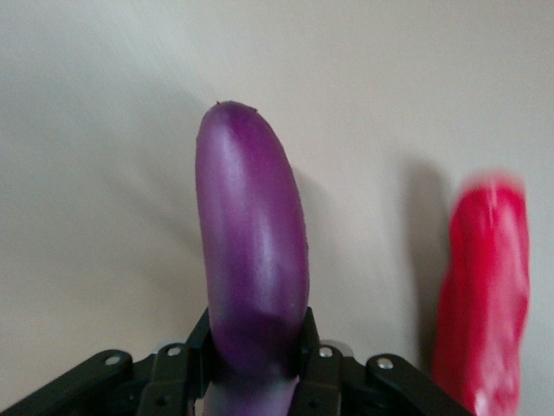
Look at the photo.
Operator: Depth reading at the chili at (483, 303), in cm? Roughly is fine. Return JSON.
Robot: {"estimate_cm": 16}
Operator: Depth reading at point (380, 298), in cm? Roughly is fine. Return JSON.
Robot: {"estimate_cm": 19}
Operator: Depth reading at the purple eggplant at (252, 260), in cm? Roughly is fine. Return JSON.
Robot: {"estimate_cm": 11}
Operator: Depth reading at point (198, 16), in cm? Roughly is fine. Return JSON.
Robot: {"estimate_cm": 18}
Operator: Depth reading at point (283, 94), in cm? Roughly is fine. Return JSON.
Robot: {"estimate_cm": 18}
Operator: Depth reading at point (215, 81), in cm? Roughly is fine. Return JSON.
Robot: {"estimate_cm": 18}
